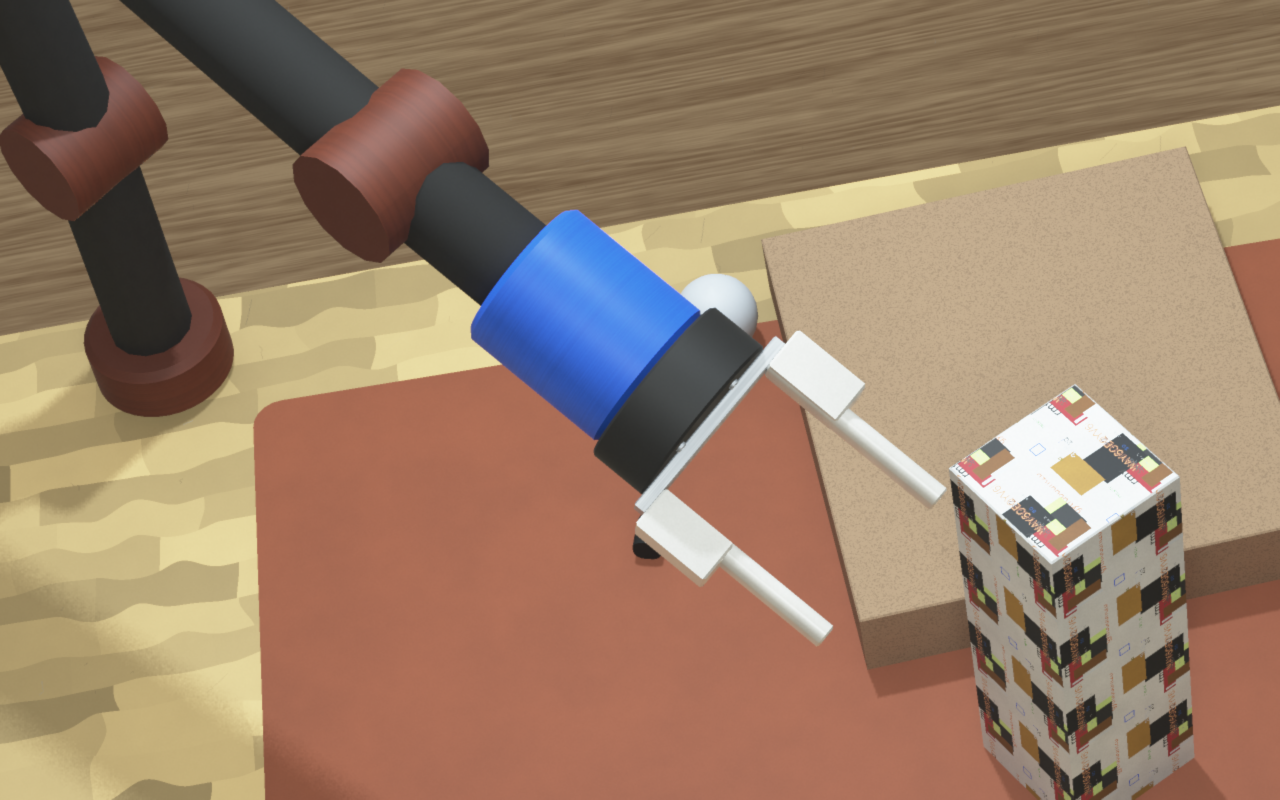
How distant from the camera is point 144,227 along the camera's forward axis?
191.6cm

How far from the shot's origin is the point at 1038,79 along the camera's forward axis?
291.4 centimetres

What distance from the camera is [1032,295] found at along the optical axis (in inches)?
75.17

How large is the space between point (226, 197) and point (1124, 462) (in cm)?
144.9

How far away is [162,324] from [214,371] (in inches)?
1.65

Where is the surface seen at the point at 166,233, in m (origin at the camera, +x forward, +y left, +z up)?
(2.939, 0.364, 0.128)

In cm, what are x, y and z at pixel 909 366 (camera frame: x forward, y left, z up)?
(189.1, -13.3, 1.7)

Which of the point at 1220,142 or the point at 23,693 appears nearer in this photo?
the point at 23,693

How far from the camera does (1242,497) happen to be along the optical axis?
5.939 ft

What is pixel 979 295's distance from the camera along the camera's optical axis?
1.914 m

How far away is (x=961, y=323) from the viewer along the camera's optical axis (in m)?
1.904

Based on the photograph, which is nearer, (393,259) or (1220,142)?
(1220,142)

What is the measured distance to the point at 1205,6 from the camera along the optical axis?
2.939 m

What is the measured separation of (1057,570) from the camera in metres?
1.595

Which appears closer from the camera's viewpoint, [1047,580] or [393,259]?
[1047,580]

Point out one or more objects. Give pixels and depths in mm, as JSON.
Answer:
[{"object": "box", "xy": [1076, 603], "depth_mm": 1620}]

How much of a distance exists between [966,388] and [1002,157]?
0.198 meters

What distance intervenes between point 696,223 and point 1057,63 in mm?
953
